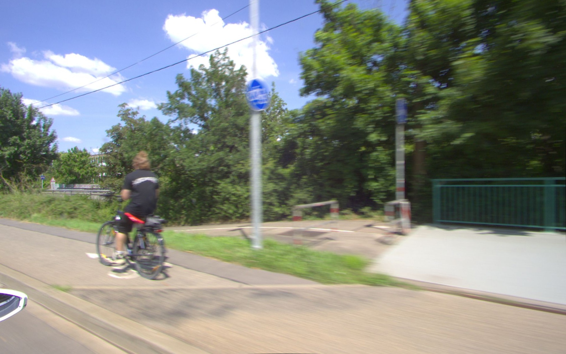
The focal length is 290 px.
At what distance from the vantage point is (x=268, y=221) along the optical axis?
1224 cm

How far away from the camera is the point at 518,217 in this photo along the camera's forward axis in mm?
8313

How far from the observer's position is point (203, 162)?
14.1 meters

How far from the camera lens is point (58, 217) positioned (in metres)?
10.4

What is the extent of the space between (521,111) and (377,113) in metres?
3.77

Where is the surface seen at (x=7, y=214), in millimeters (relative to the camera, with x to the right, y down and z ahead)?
(-10714, 1182, 11229)

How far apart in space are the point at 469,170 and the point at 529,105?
7.70ft

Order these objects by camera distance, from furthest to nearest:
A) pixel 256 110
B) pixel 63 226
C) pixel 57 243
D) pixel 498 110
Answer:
pixel 63 226 > pixel 498 110 > pixel 57 243 > pixel 256 110

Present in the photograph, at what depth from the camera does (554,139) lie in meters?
8.14

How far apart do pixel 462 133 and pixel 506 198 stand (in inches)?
104

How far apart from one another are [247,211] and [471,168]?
9047 millimetres

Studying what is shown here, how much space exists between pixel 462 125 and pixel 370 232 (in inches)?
150

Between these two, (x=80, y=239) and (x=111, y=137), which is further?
(x=111, y=137)

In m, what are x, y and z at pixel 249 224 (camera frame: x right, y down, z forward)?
(-1.36, 1.62, 11.55)

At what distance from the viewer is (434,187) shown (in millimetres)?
9111

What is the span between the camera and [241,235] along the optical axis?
27.4 ft

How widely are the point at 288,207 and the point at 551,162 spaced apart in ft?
29.0

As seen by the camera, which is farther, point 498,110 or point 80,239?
point 498,110

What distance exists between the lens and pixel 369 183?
1023 centimetres

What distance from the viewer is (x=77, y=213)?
1117 centimetres

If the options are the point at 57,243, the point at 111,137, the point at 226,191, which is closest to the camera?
the point at 57,243

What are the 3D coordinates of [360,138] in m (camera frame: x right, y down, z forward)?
(2.62, -1.44, 9.86)

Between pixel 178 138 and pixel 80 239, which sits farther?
pixel 178 138
